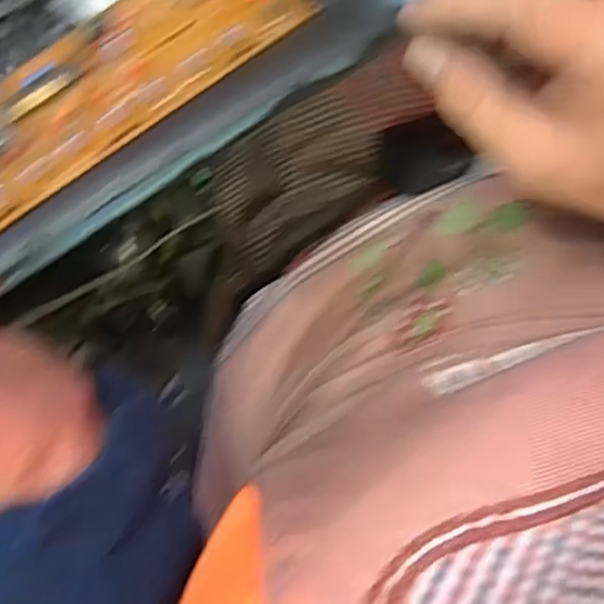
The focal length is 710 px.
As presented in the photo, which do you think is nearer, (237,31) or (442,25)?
(442,25)

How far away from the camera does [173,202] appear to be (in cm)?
115.5

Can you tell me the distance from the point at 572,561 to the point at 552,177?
0.125 meters

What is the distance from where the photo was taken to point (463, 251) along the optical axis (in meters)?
0.355

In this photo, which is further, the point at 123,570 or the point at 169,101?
the point at 123,570

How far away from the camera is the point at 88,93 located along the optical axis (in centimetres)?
27.9

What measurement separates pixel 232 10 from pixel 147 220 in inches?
34.79

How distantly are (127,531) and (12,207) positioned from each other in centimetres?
14.9

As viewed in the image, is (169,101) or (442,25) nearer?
(442,25)

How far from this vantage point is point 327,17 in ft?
1.004

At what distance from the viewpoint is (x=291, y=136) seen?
58.8cm

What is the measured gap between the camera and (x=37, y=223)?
0.311m

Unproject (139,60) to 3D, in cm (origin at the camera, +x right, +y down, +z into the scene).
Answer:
(-6.8, -10.2, 28.0)

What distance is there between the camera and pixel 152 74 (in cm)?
28.4

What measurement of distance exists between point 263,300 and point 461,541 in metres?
0.251

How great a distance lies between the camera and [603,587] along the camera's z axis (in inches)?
7.75

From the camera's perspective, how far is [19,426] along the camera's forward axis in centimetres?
30.5

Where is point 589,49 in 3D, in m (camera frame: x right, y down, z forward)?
(0.092, -0.081, 0.213)

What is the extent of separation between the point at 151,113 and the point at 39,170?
0.052 metres

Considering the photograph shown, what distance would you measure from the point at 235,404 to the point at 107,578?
13.4 cm

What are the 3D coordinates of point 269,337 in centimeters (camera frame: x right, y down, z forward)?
(-2.0, 1.7, 44.0)

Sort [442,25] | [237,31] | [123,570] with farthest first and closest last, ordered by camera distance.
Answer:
1. [123,570]
2. [237,31]
3. [442,25]

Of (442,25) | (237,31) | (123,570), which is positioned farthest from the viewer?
(123,570)
